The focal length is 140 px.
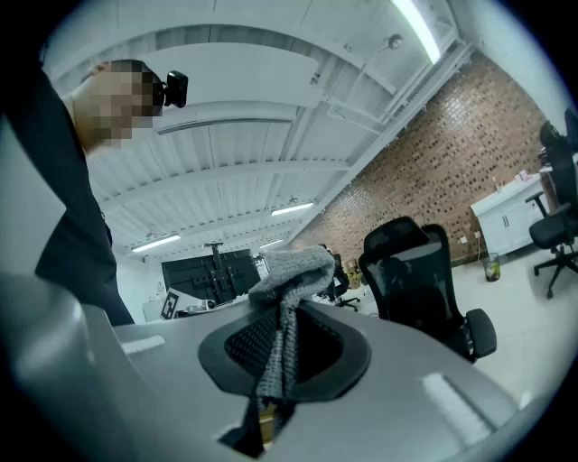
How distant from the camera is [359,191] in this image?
2933 millimetres

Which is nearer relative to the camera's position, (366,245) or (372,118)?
(366,245)

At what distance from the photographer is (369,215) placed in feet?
9.337

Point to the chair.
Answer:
[416, 270]

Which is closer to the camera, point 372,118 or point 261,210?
point 372,118

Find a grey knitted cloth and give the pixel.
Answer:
(285, 293)

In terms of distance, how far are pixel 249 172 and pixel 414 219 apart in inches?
117.85

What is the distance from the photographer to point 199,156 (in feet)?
5.122

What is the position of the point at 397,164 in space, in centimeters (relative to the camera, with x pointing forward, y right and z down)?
(199.0, 200.8, -123.0)

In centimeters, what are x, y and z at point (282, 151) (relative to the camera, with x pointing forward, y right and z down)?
(209.8, -11.3, -134.0)

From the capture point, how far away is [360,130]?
2.109 m

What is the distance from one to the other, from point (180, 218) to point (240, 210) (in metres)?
1.443

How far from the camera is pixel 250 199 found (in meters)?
3.097

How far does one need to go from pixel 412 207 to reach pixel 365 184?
3.724ft

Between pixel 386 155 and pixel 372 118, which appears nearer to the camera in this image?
pixel 372 118

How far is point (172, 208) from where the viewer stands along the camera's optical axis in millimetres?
2176

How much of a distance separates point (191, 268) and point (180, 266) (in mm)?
139

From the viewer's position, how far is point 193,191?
2.080m

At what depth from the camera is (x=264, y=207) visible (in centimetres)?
364.8
